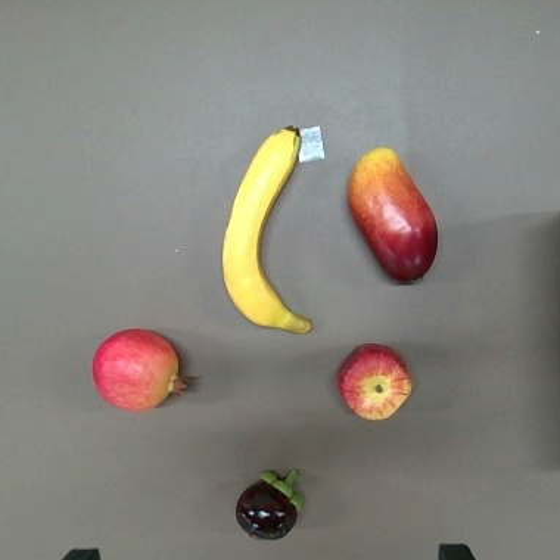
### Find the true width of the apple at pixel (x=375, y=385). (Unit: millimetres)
65

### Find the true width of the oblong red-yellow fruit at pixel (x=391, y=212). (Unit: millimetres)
62

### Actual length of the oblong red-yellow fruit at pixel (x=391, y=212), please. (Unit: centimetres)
11.4

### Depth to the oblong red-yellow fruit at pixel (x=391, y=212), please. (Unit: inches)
19.3

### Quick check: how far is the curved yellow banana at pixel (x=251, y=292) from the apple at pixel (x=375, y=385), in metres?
0.142

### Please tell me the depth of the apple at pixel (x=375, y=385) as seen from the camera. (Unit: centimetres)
51.5

